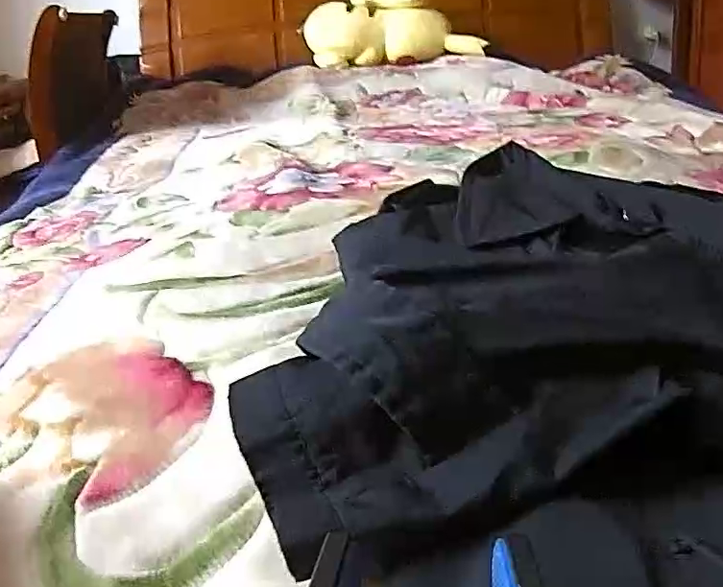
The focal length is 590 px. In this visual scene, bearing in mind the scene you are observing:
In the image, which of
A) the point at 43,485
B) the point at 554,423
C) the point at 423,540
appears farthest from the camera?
the point at 43,485

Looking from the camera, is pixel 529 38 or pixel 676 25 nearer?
pixel 676 25

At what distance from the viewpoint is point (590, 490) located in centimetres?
18.3

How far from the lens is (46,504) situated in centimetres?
22.4

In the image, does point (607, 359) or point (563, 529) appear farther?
point (607, 359)

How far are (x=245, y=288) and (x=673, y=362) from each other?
11.10 inches

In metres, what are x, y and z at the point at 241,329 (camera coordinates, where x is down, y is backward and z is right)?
(0.020, -0.350, -0.072)

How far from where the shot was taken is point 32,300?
44.7cm

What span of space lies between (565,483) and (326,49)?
141.5 cm

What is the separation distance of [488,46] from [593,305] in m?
1.389

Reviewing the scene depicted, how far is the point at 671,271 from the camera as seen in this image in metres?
0.245

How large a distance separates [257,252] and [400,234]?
0.122m

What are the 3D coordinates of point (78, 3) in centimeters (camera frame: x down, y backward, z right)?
(-95.5, -156.3, -90.4)

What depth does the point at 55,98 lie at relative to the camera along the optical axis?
1.016 m

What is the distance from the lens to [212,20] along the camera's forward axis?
1.562 m

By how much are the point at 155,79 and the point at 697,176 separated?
137.6 cm

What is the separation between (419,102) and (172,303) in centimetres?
91.1

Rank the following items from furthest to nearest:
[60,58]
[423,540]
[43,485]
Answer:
[60,58] > [43,485] > [423,540]

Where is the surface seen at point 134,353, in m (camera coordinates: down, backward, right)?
(0.031, -0.337, -0.137)

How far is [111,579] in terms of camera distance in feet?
0.607

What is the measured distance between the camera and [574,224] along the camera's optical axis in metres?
0.427

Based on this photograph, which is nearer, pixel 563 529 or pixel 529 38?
pixel 563 529

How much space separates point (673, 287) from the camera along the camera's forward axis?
0.774 feet
